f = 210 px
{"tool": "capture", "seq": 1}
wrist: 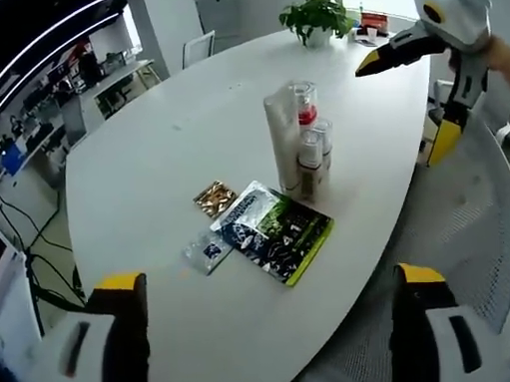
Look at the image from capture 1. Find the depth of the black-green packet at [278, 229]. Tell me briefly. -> Maybe 31 cm.
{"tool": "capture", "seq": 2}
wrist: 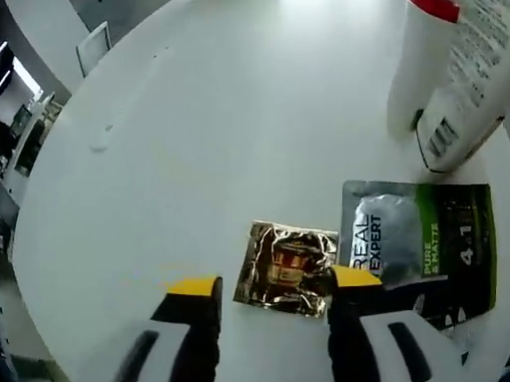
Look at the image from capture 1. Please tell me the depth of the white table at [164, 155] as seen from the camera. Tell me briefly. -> 50 cm from the camera.
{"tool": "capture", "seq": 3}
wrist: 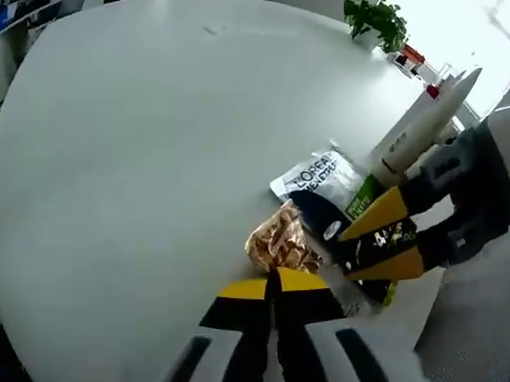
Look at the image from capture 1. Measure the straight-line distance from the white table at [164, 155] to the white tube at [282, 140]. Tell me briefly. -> Looks like 37 cm.
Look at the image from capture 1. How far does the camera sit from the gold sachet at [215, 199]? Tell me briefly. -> Estimated at 37 cm.
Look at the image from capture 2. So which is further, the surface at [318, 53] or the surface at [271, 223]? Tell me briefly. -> The surface at [318, 53], it's more distant.
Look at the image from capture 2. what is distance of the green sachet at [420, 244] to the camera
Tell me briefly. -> Depth: 11 cm.
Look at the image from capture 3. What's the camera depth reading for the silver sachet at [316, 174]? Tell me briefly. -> Somewhere near 20 cm.
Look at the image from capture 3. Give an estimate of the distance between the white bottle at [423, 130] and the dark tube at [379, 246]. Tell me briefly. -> Close to 12 cm.
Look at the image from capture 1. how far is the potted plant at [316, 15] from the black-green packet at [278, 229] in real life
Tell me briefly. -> Looks like 100 cm.
